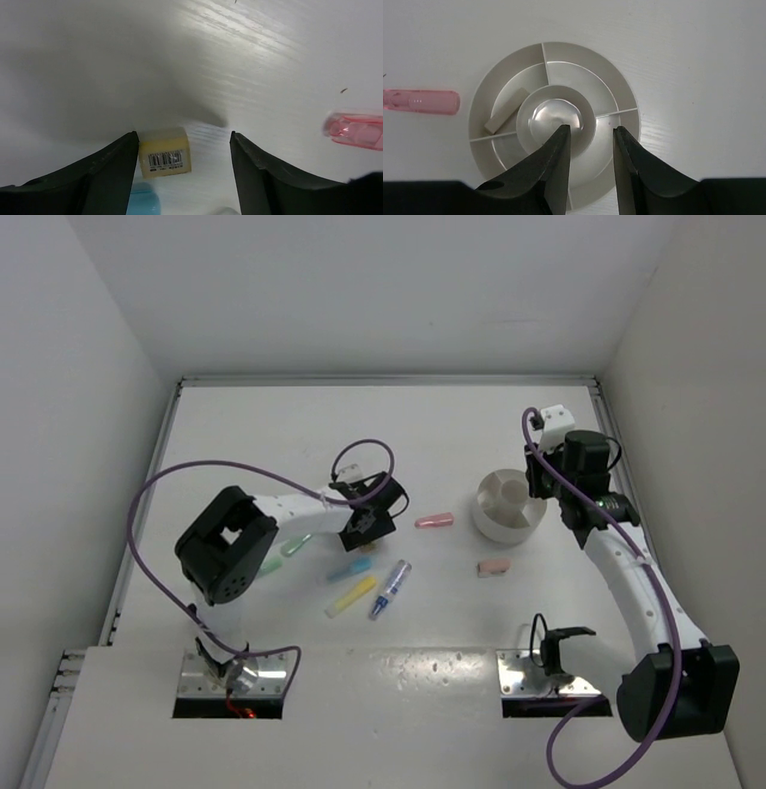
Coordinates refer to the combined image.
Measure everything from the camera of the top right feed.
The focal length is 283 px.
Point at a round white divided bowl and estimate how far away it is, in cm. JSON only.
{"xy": [597, 59], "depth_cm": 26.2}
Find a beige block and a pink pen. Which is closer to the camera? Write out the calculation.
Beige block: pixel (504, 110), depth ≈ 25.5 cm
Pink pen: pixel (417, 102), depth ≈ 30.7 cm
Depths: 25.5 < 30.7
Closer to the camera: beige block
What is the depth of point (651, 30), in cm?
36.5
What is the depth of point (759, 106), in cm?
37.2
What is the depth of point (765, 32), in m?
0.389
